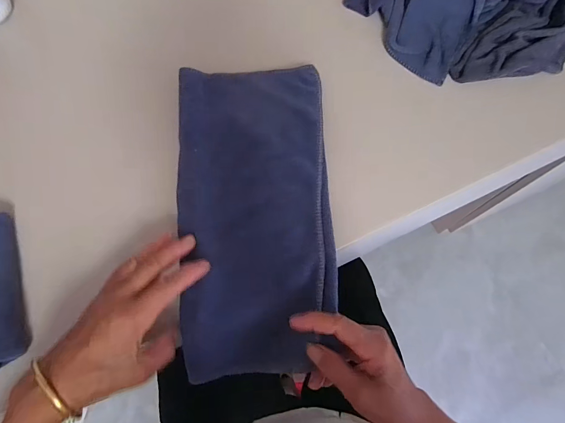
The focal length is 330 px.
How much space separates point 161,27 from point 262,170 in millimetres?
360

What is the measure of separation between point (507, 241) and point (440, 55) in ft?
3.06

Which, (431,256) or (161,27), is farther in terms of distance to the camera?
(431,256)

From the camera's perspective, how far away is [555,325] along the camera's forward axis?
101.1 centimetres

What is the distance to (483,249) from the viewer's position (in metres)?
1.08

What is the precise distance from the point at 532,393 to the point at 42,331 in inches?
48.27

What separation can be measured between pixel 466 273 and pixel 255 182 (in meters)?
0.96

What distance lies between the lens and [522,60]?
39.6 cm

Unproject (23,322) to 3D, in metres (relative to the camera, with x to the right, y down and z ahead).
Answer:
(-0.264, 0.114, 0.336)

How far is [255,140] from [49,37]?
0.44 meters

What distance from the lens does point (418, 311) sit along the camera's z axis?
1017 millimetres

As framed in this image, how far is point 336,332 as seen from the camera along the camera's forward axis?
28.9 cm

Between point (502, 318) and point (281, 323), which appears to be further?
point (502, 318)

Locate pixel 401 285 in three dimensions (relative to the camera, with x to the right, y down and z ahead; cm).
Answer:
(37.5, 23.3, 104.0)

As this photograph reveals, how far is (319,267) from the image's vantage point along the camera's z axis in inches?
13.09

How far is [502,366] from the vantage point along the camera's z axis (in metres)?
0.98

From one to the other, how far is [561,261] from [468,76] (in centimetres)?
102.5

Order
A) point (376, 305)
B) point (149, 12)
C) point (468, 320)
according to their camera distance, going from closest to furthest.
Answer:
point (149, 12)
point (376, 305)
point (468, 320)

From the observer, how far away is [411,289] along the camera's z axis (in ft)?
3.39

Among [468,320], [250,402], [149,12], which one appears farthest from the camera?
[468,320]

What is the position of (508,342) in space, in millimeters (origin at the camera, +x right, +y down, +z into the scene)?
(686, 397, 999)

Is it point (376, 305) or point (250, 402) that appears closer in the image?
point (250, 402)

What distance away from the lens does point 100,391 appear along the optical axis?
0.26m
